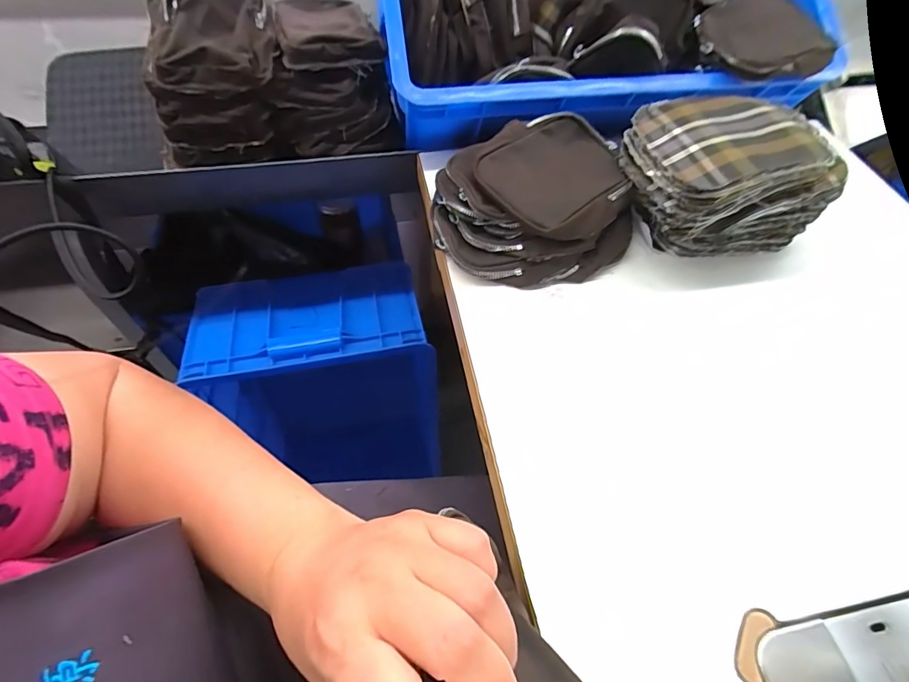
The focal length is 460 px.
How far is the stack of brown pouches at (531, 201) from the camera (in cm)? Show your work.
Opposite edges: (432, 201), (631, 201)
True span ≈ 19.4 cm
Span in pixels = 631 − 432 = 199 px
Distance = focal length × true span / span in pixels = 460 × 19.4 / 199 = 44.8 cm
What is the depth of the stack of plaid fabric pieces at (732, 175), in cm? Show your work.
Opposite edges: (623, 169), (848, 169)
True span ≈ 21.9 cm
Span in pixels = 848 − 623 = 225 px
Distance = focal length × true span / span in pixels = 460 × 21.9 / 225 = 44.8 cm
